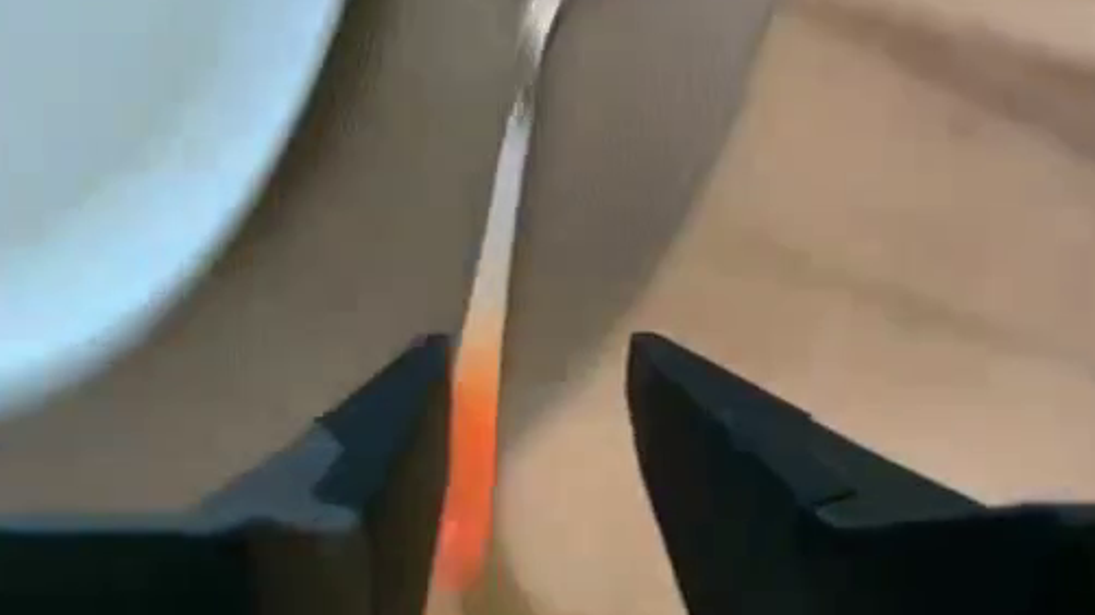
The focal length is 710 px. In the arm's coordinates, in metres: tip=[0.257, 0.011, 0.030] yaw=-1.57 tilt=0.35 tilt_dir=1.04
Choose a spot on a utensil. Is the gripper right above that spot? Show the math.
Utensil: at (502, 273)
Where the gripper would land: (602, 312)
Error right in the picture ~ -0.021 m
Error up in the picture ~ 0.007 m
Picture right, in the arm's axes = (cos(yaw), sin(yaw)) = (cos(-1.57), sin(-1.57)) = (0.001, -1.000)
Picture up, in the arm's axes = (-sin(yaw), cos(yaw)) = (1.000, 0.001)
Move = error right * picture right + error up * picture up = -0.021 * (0.001, -1.000) + 0.007 * (1.000, 0.001) = (0.007, 0.021) m
New position = tip + move = (0.257, 0.011) + (0.007, 0.021) = (0.264, 0.032) m
Length of the move = sqrt(0.007**2 + 0.021**2) = 0.022 m
Lined up (within 0.02 m)? 0.022 >= 0.02, so no
